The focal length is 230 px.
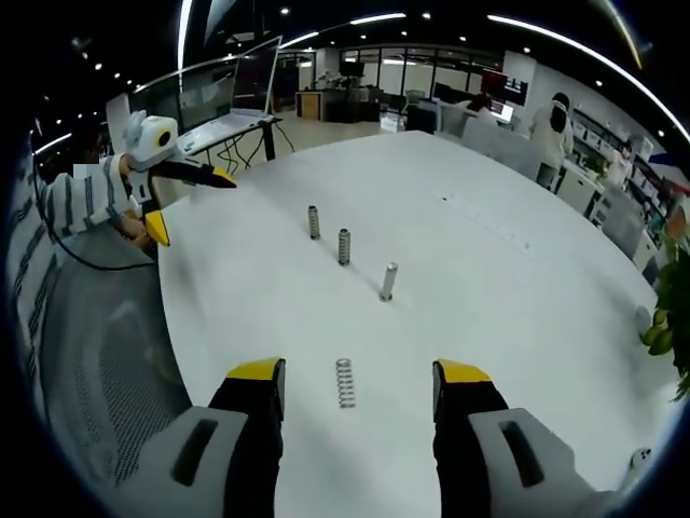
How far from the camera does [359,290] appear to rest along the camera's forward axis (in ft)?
0.977

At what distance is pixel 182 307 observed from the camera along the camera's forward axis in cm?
25.9

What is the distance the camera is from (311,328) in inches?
10.06

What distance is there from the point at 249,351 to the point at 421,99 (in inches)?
206.97

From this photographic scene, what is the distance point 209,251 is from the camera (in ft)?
1.113

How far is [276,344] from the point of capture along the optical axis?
0.238 m

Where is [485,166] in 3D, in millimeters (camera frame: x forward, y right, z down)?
(715, 503, -369)

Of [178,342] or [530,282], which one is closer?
[178,342]

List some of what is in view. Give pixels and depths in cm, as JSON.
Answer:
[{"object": "loose spring", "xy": [345, 382], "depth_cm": 21.3}, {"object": "bare pin", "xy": [388, 281], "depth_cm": 26.6}]

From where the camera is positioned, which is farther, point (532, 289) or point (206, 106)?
point (206, 106)

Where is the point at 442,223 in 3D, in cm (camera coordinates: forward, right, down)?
(41.6, 17.1, -7.6)

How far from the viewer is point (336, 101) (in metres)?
4.053

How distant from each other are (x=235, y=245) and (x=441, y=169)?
1.958ft

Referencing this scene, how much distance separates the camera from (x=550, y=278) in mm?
322

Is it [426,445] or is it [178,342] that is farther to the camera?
[178,342]

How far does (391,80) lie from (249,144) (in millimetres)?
4096

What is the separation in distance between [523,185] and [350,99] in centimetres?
488.5

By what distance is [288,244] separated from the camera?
35.6 centimetres
